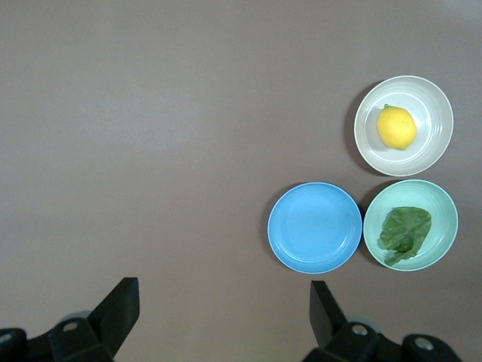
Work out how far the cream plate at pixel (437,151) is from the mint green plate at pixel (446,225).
16.2 cm
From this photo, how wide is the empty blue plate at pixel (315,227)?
19.7 cm
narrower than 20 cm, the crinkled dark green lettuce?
yes
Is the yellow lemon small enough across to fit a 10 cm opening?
yes
